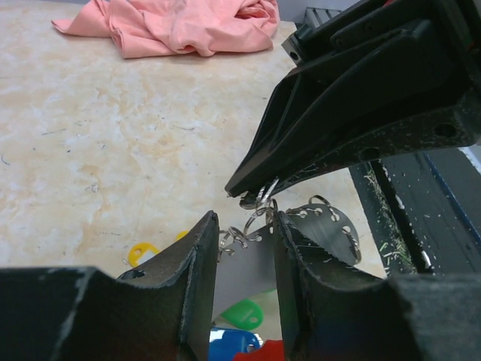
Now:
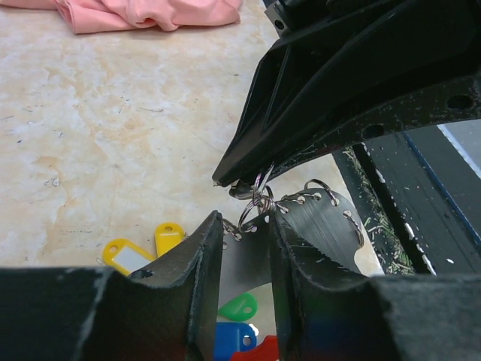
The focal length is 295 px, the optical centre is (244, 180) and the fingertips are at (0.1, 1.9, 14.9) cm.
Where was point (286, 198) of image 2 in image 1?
[290, 212]
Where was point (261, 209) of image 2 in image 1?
[267, 220]
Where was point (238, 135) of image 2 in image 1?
[251, 152]
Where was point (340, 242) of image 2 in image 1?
[339, 255]
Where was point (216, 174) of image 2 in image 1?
[228, 186]
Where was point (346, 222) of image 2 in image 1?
[345, 237]
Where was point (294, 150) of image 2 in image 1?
[298, 167]
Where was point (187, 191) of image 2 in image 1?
[209, 204]
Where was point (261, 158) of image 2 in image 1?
[267, 173]
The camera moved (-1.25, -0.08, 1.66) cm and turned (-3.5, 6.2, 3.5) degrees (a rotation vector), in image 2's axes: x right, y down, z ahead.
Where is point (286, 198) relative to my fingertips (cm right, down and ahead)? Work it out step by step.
In image 1: (290, 212)
Lens distortion: small
Corrected for the turn = (290, 212) rotated by (3.5, -6.2, -3.5) degrees = (259, 192)
Disparity in x = 259 − 286 = -27 px
Pixels from centre = 259 − 244 = 15 px
Depth = (focal length × move right − pixels from centre × move ahead) / disparity = (295 × (-1.25) − 15 × 1.66) / (-27) = (-368.75 − 24.9) / (-27) = -393.65 / (-27) = 14.6 cm
Right of the camera = (x − centre x) × depth / focal length = (286 − 244) × 14.6 / 295 = 2.1 cm
Down from the camera = (y − centre y) × depth / focal length = (198 − 180) × 14.6 / 295 = 0.9 cm
From the fingertips = (right, down, depth) − fingertips = (2.1, 0.9, 14.6) − (0.1, 1.9, 14.9) = (2.0, -1.0, -0.3) cm
Between the fingers? maybe
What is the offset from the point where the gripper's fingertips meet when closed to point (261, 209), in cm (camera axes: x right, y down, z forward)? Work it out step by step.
In image 1: (267, 220)
Lens distortion: small
Corrected for the turn = (267, 220) rotated by (3.5, -6.2, -3.5) degrees = (237, 201)
Disparity in x = 237 − 261 = -24 px
Pixels from centre = 237 − 244 = -7 px
Depth = (focal length × move right − pixels from centre × move ahead) / disparity = (295 × (-1.25) − (-7) × 1.66) / (-24) = (-368.75 − (-11.62)) / (-24) = -357.13 / (-24) = 14.9 cm
Right of the camera = (x − centre x) × depth / focal length = (261 − 244) × 14.9 / 295 = 0.9 cm
Down from the camera = (y − centre y) × depth / focal length = (209 − 180) × 14.9 / 295 = 1.5 cm
From the fingertips = (right, down, depth) − fingertips = (0.9, 1.5, 14.9) − (0.1, 1.9, 14.9) = (0.8, -0.4, 0.0) cm
Between the fingers? yes
